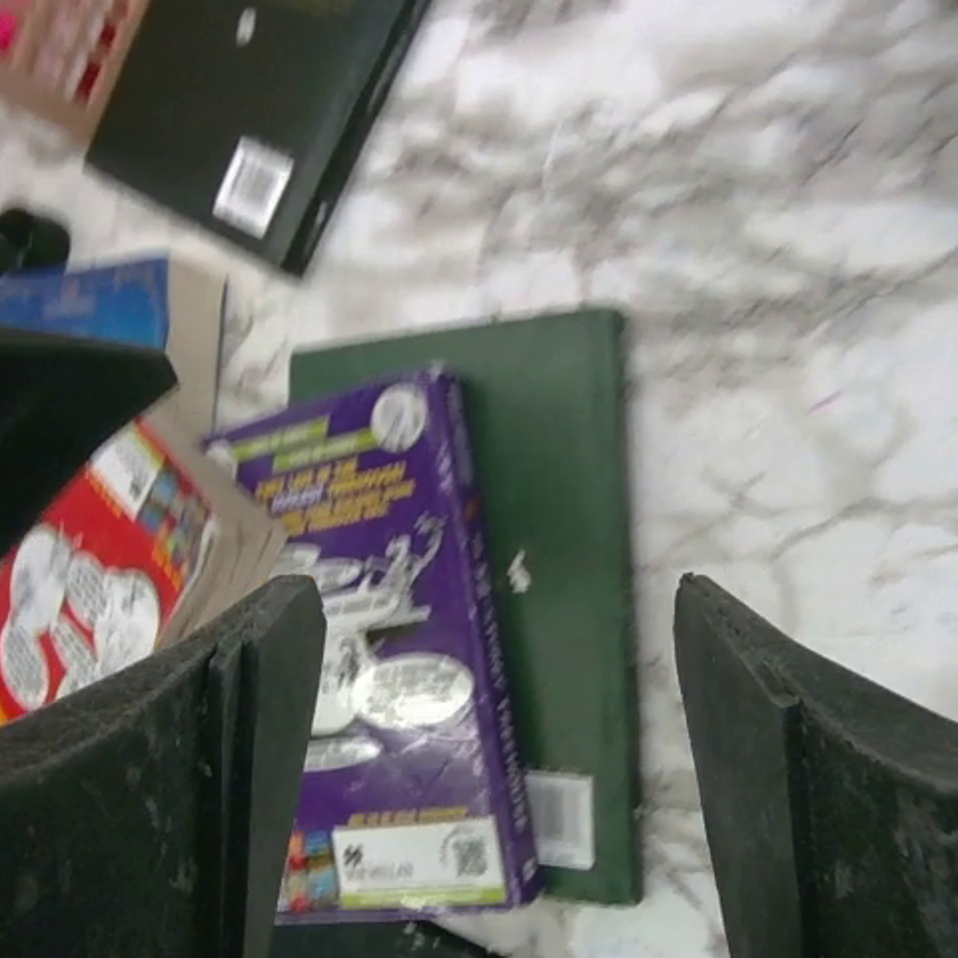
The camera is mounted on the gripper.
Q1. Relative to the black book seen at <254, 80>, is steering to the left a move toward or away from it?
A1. Toward.

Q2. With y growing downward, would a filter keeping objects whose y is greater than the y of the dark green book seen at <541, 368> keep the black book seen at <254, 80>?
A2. No.

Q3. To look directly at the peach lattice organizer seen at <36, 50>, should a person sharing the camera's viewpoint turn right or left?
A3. Left.

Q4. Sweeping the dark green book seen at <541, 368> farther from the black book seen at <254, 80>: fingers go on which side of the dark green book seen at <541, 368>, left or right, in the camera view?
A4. Left.

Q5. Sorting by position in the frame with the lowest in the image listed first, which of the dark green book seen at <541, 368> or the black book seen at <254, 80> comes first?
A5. The dark green book.

